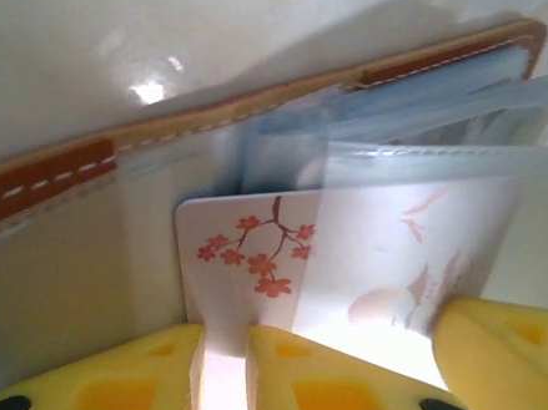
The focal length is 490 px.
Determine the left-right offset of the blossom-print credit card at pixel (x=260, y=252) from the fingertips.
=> 6 millimeters right
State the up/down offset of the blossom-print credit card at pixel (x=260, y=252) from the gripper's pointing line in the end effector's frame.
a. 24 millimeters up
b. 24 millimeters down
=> a
